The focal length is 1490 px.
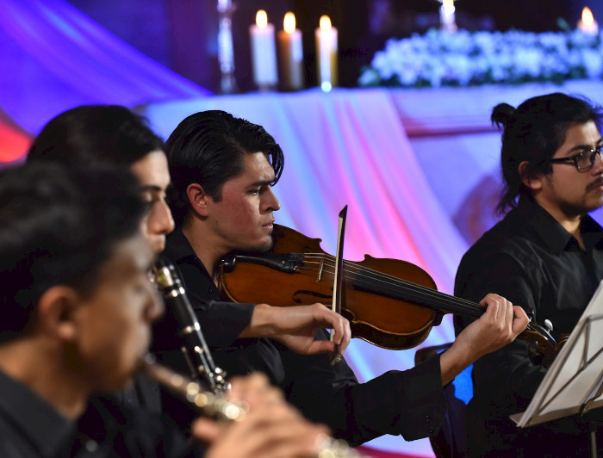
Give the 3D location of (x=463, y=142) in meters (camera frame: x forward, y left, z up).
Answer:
(7.46, -0.81, 0.43)

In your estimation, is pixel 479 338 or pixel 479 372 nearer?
pixel 479 338

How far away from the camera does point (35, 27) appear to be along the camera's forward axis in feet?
19.8

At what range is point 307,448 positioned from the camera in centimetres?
175

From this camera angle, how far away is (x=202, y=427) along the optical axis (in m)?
1.80

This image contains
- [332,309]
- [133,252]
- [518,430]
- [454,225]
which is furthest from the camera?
[454,225]

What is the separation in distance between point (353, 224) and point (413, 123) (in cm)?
74

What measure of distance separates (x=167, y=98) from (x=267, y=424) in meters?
4.91

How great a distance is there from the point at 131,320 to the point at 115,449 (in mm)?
587

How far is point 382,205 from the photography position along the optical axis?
7.06 m

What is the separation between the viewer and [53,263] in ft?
5.96

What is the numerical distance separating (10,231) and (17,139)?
423 cm

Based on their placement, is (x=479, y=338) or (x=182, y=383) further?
(x=479, y=338)

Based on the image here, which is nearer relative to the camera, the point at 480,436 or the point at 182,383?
the point at 182,383

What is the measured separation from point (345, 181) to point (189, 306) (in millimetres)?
4141

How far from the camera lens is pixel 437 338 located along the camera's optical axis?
6852mm

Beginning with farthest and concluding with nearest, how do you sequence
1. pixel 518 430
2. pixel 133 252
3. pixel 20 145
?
pixel 20 145
pixel 518 430
pixel 133 252

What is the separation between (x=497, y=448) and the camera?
4.34 m

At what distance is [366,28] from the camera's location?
30.1 ft

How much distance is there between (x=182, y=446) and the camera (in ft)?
8.14

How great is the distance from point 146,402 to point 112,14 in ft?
15.2

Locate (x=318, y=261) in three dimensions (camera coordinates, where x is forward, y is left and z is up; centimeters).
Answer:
(393, -4, -9)

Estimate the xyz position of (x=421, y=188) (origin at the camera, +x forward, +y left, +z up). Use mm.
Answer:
(7215, -582, 194)
